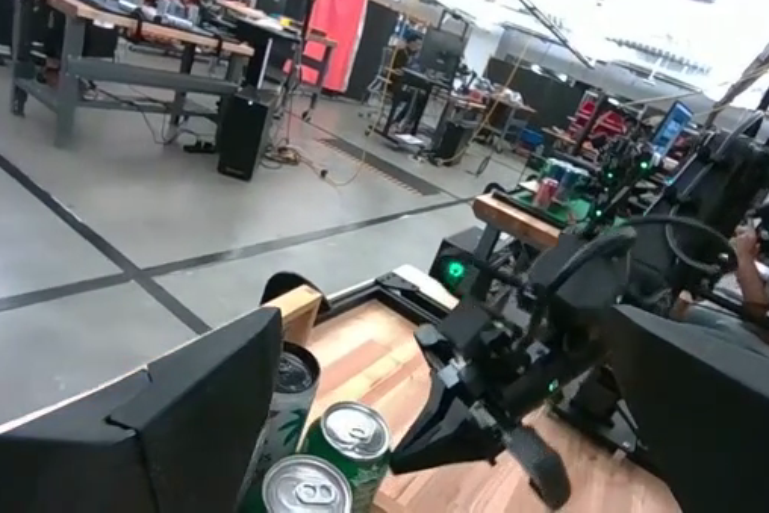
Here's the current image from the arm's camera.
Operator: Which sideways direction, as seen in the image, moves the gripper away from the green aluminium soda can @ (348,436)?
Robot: right
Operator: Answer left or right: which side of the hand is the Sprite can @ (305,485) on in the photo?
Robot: left
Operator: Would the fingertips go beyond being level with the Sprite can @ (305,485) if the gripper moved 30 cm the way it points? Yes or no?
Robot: yes
